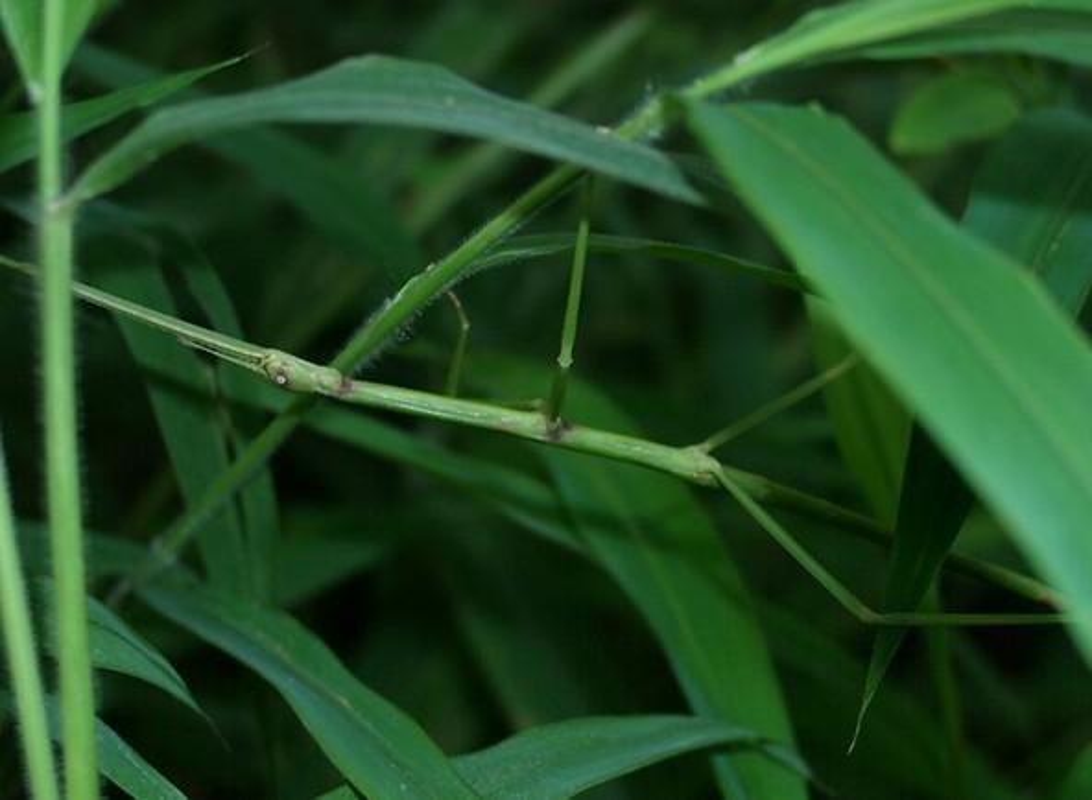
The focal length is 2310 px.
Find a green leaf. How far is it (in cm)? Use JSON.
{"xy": [388, 105], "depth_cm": 21.1}
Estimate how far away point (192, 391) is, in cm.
31.6
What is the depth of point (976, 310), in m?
0.19
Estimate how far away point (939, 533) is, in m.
0.24
